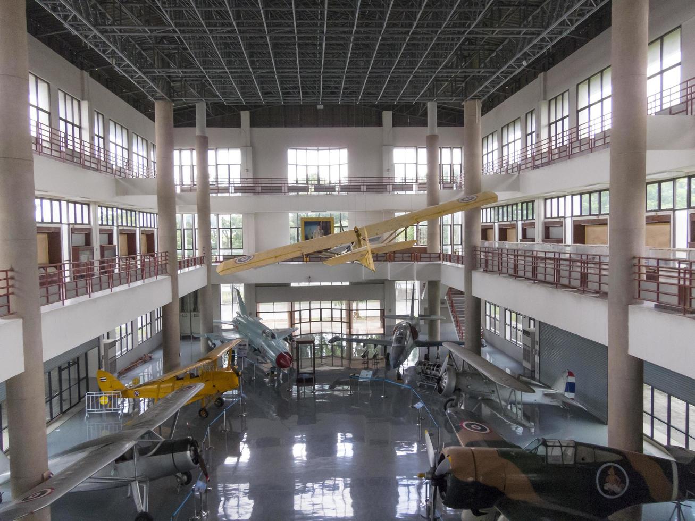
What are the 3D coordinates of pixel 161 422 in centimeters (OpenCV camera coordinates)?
(-474, 414, 1238)

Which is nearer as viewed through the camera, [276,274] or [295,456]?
[295,456]

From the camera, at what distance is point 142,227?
33.4 meters

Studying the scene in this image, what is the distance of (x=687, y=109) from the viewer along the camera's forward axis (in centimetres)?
1485

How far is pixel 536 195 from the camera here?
81.0ft

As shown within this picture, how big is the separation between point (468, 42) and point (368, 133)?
16.1 metres

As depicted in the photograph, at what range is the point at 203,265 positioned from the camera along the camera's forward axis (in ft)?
89.5

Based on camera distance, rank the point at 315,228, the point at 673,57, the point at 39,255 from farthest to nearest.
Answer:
the point at 315,228 → the point at 39,255 → the point at 673,57

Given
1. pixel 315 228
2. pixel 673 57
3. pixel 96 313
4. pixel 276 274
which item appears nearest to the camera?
pixel 96 313

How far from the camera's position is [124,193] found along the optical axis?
945 inches

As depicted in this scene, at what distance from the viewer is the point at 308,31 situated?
61.7ft

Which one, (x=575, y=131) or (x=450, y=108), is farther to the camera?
(x=450, y=108)

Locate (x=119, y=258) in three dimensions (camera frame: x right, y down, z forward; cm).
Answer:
(-762, -6, 1628)

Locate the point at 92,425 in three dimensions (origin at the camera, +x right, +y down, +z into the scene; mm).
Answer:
(-9573, 6206, 18266)

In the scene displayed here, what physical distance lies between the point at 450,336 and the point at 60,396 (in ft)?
78.8

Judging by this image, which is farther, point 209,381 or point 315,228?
point 315,228

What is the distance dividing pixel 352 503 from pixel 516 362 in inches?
679

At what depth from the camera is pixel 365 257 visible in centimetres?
1499

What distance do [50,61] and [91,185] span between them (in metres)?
5.78

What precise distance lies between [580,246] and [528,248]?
9.89 ft

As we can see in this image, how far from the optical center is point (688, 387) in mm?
13766

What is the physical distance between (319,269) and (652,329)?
20901 mm

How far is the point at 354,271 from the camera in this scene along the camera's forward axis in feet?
95.8
